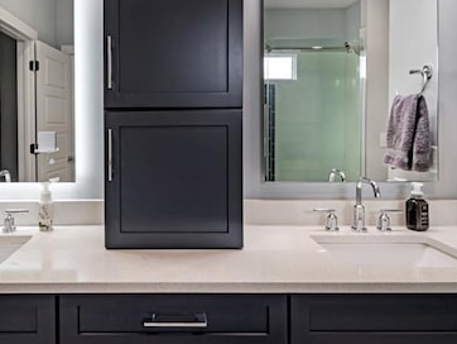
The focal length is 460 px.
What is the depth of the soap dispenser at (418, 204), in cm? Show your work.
Edges: (416, 182), (418, 231)
True span ≈ 19.3 cm
Span in pixels = √((418 − 416)² + (231 − 182)²) = 49 px
Depth = focal length × true span ÷ span in pixels = 460 × 19.3 ÷ 49 = 181.2 cm
